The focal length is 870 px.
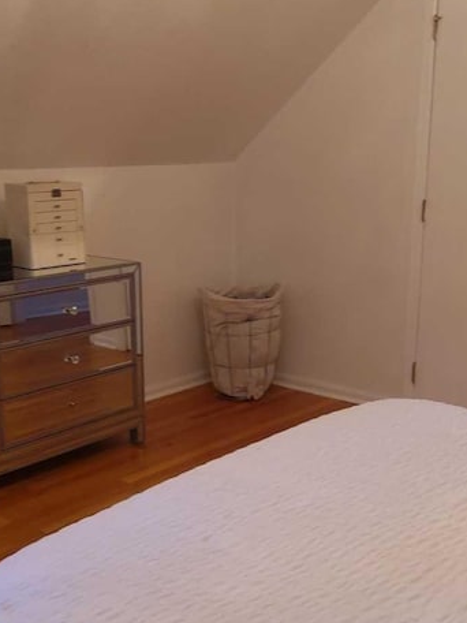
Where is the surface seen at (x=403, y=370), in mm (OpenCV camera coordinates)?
(790, 277, 3985)

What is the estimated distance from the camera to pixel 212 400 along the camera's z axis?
4265 mm

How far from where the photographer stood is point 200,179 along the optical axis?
14.3ft

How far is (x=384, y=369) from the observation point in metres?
4.07

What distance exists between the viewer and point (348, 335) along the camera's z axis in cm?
418

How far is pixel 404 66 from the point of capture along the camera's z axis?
149 inches

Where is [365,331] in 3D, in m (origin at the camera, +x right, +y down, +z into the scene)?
(0.63, 0.10, 4.11)

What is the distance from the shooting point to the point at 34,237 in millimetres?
3309

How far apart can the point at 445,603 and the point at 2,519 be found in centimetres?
205

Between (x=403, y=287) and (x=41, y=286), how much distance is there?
1.63m

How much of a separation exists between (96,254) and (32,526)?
1.41 metres

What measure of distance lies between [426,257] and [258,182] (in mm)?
1017

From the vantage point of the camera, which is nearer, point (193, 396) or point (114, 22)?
point (114, 22)

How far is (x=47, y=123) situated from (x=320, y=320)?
162 centimetres

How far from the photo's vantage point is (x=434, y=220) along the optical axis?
3.77m

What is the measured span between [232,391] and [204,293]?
500 millimetres

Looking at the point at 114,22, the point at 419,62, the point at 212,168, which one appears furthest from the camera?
the point at 212,168

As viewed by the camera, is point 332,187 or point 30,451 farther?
point 332,187

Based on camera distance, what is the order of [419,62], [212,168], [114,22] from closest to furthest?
1. [114,22]
2. [419,62]
3. [212,168]

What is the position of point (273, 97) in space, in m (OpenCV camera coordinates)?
(0.19, -1.00, 4.13)

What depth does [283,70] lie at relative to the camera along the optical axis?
3.97 meters

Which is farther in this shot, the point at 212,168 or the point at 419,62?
the point at 212,168

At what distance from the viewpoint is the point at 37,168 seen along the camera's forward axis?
369 cm
